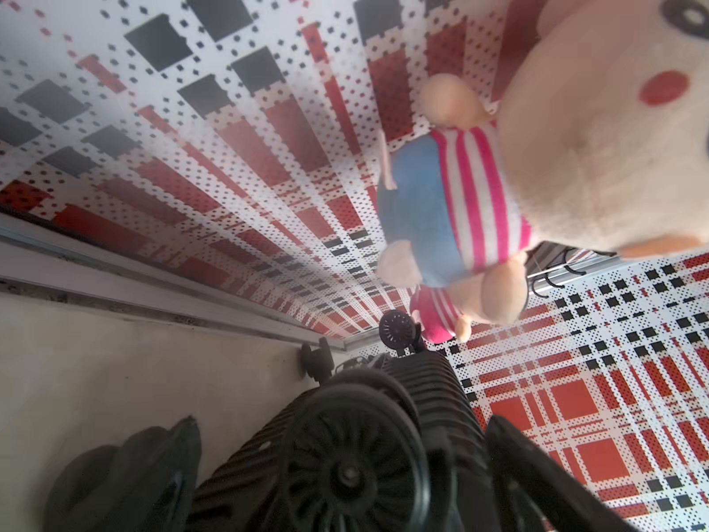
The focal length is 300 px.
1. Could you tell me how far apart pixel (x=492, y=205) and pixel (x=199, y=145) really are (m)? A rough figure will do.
Around 0.18 m.
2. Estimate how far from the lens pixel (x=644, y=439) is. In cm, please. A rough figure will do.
Around 64 cm.
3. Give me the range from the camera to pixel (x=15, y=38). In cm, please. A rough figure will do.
Around 11 cm.
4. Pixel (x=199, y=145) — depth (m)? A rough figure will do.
Around 0.19 m.
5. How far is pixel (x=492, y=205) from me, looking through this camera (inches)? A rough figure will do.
Around 6 in.
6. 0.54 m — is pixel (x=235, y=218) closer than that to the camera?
Yes.
